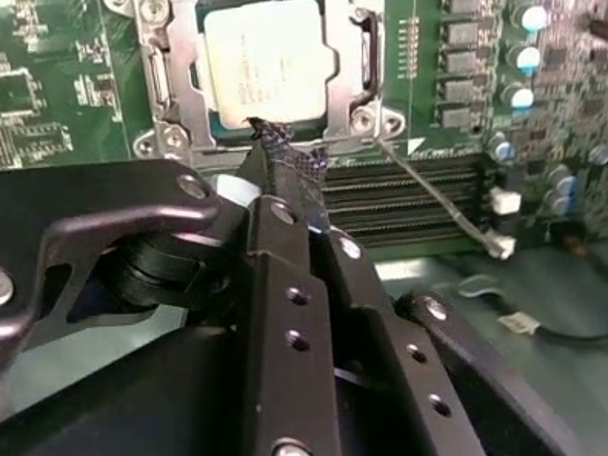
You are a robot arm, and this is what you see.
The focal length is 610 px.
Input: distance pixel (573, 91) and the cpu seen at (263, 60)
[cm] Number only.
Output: 11.6
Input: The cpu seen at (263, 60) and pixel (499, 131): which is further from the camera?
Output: pixel (499, 131)
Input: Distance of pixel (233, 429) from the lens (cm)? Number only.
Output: 6.7
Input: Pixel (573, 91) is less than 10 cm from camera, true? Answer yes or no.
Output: no
